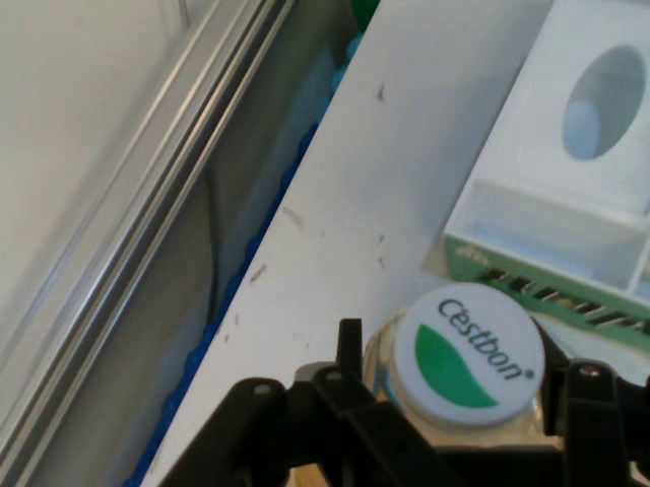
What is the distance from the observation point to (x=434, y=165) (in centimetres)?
48.7

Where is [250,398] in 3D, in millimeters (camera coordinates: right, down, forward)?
(-16, 32, 127)

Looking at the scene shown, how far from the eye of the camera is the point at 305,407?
134 millimetres

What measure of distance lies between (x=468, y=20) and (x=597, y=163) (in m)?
0.23

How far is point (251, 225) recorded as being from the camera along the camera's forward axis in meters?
0.77

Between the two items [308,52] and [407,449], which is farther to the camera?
[308,52]

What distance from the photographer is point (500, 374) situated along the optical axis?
5.68 inches

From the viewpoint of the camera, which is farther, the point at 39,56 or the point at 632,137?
the point at 39,56

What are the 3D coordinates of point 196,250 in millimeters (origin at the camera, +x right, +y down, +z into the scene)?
(-141, 8, 672)

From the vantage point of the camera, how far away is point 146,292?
612 millimetres

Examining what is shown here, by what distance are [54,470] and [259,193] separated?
1.215 feet

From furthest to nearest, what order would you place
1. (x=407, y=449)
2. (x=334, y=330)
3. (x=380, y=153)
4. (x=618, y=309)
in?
(x=380, y=153) > (x=334, y=330) > (x=618, y=309) > (x=407, y=449)

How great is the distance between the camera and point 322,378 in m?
0.13

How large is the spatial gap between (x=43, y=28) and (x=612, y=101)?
418mm

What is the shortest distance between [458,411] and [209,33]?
528 millimetres

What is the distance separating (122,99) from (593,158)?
0.41m

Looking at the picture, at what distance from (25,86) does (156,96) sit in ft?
0.41

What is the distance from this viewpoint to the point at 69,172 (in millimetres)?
554

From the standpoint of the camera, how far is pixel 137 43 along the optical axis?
0.56 metres

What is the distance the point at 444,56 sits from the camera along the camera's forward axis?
52.8 cm

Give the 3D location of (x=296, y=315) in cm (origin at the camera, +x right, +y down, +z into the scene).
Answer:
(-2.2, 5.5, 46.6)

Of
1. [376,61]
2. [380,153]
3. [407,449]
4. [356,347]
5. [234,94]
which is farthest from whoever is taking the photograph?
[234,94]

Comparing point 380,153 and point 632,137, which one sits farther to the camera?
point 380,153
